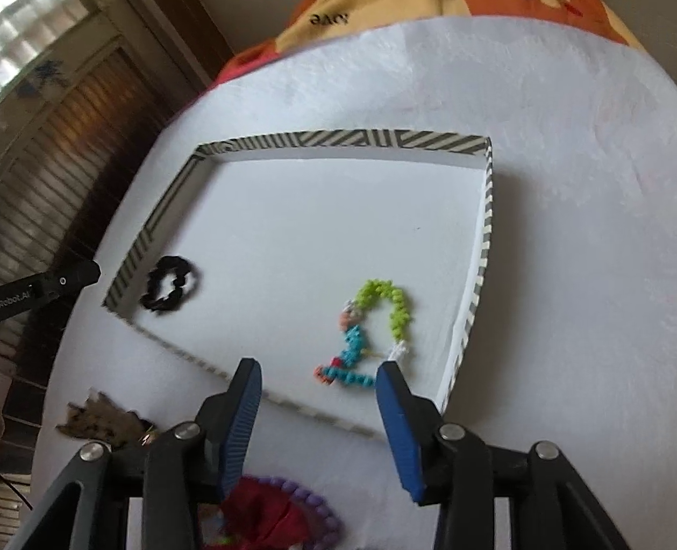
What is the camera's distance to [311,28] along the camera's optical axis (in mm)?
355

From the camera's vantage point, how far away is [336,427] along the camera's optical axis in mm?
196

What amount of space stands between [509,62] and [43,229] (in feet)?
2.259

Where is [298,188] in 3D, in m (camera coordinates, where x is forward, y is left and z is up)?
(0.311, 0.038, 0.084)

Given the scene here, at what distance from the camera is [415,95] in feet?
0.958

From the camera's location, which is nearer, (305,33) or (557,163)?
(557,163)

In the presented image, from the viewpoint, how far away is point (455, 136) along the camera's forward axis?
23.8 cm

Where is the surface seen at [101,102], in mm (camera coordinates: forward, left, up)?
(436, 435, 331)

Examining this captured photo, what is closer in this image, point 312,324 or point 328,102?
point 312,324

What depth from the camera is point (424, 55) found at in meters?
0.288

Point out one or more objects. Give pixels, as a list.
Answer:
- bead bracelet (373, 333)

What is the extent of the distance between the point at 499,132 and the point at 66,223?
2.088 feet

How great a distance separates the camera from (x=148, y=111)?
546 mm

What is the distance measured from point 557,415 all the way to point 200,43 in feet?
2.923

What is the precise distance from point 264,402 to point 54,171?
52.5 cm

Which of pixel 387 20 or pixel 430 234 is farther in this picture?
pixel 387 20

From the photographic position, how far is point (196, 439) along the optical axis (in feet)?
0.225

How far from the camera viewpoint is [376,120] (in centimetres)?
30.6
